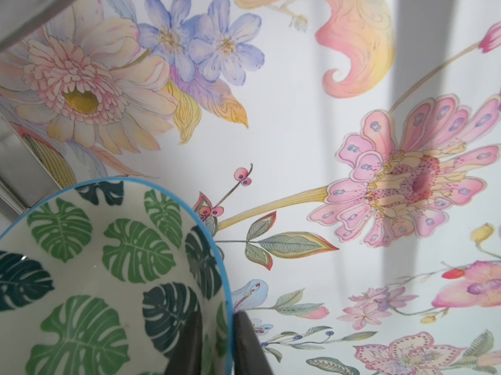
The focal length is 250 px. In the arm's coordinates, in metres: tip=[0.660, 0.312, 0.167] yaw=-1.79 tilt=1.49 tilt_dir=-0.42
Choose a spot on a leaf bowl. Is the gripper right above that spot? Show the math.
Leaf bowl: at (82, 293)
Spot straight below the gripper: (32, 361)
Gap right in the image ≈ -0.002 m
Gap up in the image ≈ 0.027 m
Image right, in the arm's axes = (cos(yaw), sin(yaw)) = (cos(-1.79), sin(-1.79)) = (-0.217, -0.976)
Image up, in the arm's axes = (-sin(yaw), cos(yaw)) = (0.976, -0.217)
Move = gap right × image right + gap up × image up = -0.002 × (-0.217, -0.976) + 0.027 × (0.976, -0.217) = (0.027, -0.004) m
Goal = tip + move = (0.660, 0.312) + (0.027, -0.004) = (0.687, 0.308) m
Length of the move = √(0.027² + (-0.004)²) = 0.027 m
Lined up (within 0.02 m)? 0.027 ≥ 0.02, so no
